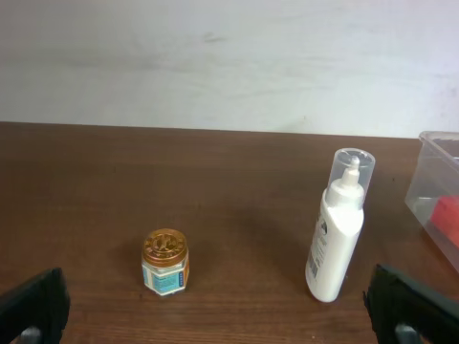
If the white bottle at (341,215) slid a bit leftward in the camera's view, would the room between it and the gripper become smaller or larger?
smaller
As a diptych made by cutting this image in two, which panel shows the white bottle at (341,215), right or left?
right
